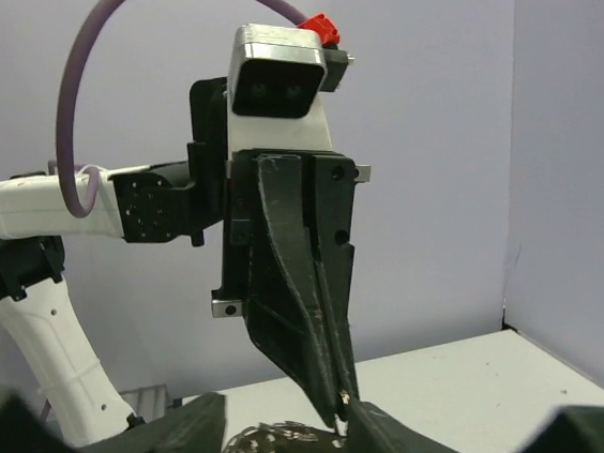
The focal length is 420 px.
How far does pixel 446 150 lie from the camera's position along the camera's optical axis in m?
0.81

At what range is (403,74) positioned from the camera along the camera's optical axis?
0.74 metres

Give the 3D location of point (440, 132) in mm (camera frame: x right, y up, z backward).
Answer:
(259, 177, -793)

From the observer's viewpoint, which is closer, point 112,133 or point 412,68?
point 112,133

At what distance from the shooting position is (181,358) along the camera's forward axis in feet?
2.59

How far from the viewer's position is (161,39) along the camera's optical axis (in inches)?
24.69

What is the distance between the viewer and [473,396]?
71.9 cm

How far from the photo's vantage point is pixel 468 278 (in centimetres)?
90.3

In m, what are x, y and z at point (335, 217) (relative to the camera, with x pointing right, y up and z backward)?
(0.016, 0.004, -0.199)

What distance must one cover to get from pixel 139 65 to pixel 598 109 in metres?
0.71

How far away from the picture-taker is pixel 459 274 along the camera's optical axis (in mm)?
895

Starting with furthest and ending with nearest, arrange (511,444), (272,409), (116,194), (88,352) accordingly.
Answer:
(272,409) > (511,444) > (88,352) > (116,194)

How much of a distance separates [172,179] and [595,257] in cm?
72.2

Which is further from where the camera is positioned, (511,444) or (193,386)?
(193,386)

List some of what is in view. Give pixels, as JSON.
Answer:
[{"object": "coils", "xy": [272, 436]}]

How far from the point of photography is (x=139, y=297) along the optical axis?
0.74 m

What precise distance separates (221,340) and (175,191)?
55.7cm

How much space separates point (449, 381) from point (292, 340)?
2.168 feet
